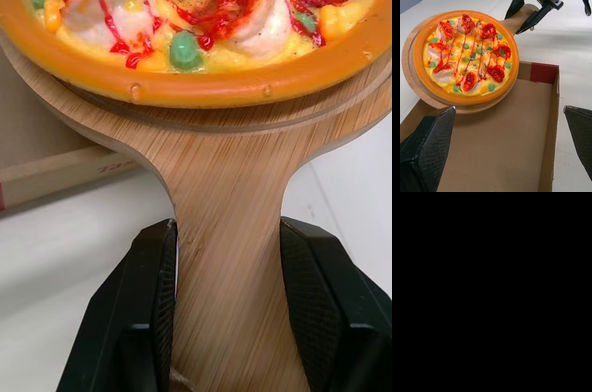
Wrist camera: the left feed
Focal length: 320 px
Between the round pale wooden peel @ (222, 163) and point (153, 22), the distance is 5.3cm.
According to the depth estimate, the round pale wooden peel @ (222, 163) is 10.6cm from the camera.
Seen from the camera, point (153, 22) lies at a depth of 10.7cm.
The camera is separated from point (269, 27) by 10.5cm.
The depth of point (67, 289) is 17.2cm.
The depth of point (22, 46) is 10.7cm.
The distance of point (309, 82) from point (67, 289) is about 15.4cm.
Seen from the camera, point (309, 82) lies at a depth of 10.0cm.
